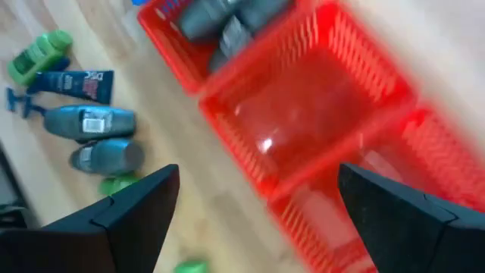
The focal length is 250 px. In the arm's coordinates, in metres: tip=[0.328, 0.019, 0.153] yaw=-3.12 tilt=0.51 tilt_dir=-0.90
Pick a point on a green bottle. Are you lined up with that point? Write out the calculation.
Green bottle: pixel (44, 52)
Going straight down, the gripper lands at: (299, 159)
Error right in the image ≈ -0.335 m
Error up in the image ≈ 0.142 m
Image right, in the arm's axes = (cos(yaw), sin(yaw)) = (cos(-3.12), sin(-3.12)) = (-1.000, -0.022)
Image up, in the arm's axes = (-sin(yaw), cos(yaw)) = (0.022, -1.000)
Move = error right · image right + error up · image up = -0.335 · (-1.000, -0.022) + 0.142 · (0.022, -1.000) = (0.338, -0.135) m
Target = tip + move = (0.328, 0.019) + (0.338, -0.135) = (0.666, -0.116) m
Length of the move = √(0.338² + (-0.135)²) = 0.364 m
Lined up (within 0.02 m)? 0.364 ≥ 0.02, so no
